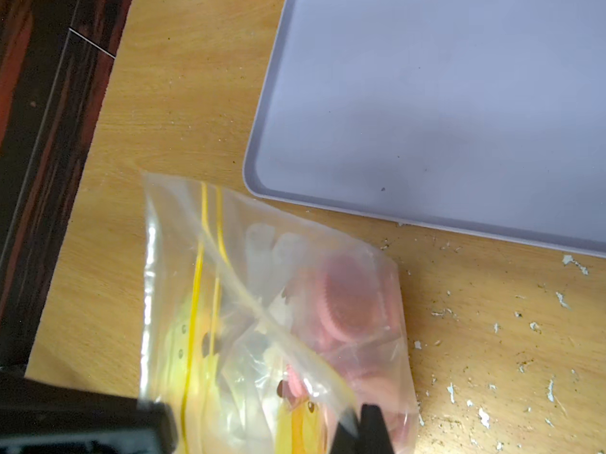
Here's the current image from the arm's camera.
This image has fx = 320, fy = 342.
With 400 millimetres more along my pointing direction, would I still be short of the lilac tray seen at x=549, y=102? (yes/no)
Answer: No.
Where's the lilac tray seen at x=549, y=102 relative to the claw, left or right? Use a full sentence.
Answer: In the photo, the lilac tray seen at x=549, y=102 is found to the right of the gripper.
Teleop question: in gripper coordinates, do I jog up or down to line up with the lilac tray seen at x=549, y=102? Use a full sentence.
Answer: In the end effector's frame, pointing straight at the lilac tray seen at x=549, y=102 requires the gripper to move up.
